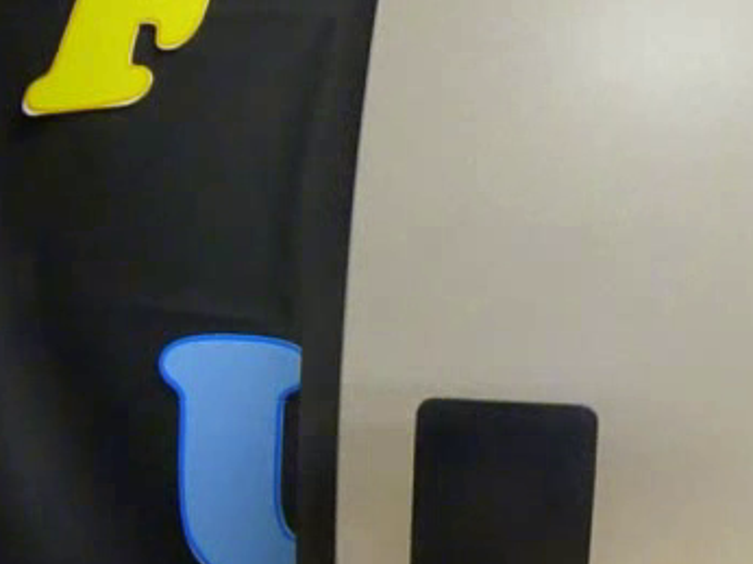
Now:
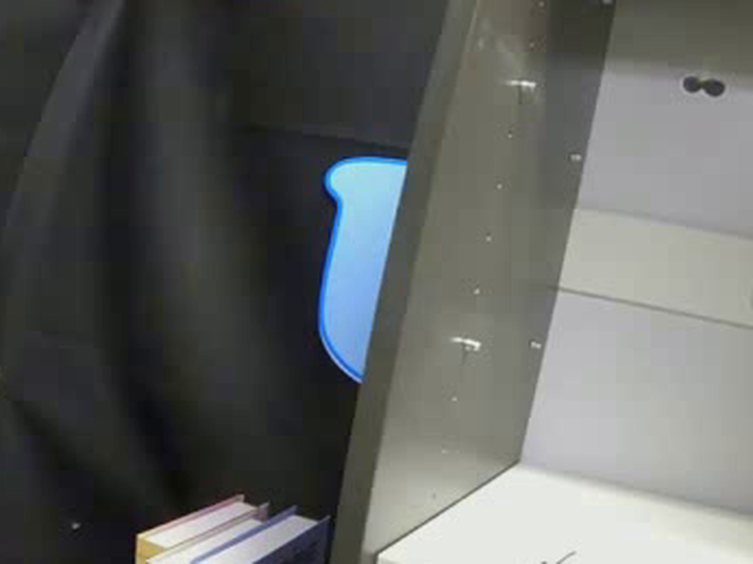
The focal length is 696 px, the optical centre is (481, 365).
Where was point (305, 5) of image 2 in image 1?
[111, 137]
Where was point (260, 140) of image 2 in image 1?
[77, 318]
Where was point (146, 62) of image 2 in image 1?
out of view
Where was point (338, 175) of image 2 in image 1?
[175, 358]
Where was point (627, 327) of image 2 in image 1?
hidden
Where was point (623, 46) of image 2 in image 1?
hidden
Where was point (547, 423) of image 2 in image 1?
out of view
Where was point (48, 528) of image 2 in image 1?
out of view
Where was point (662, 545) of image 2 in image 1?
out of view
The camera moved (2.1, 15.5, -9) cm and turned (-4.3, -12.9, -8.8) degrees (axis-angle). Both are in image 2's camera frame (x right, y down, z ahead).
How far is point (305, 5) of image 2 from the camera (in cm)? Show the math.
Match in image 1: (111, 137)
Lens distortion: too large to triangulate
Depth by eye ≈ 76.0 cm
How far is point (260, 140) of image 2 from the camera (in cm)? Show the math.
Match in image 1: (77, 318)
Lens distortion: too large to triangulate
Depth by eye ≈ 76.1 cm
